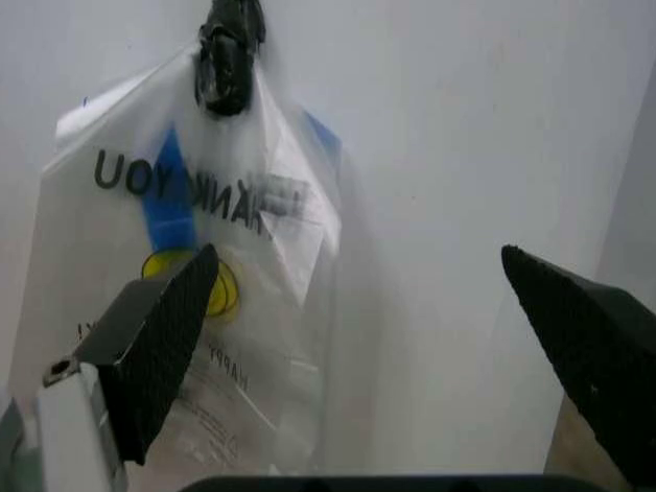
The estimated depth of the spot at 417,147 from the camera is 42.7 centimetres.
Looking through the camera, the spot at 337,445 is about 47.9 centimetres away.
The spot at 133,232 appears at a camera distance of 38.8 centimetres.
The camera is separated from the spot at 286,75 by 41.1 centimetres.
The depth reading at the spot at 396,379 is 46.9 centimetres.
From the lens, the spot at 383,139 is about 42.5 centimetres away.
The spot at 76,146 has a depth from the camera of 35.1 centimetres.
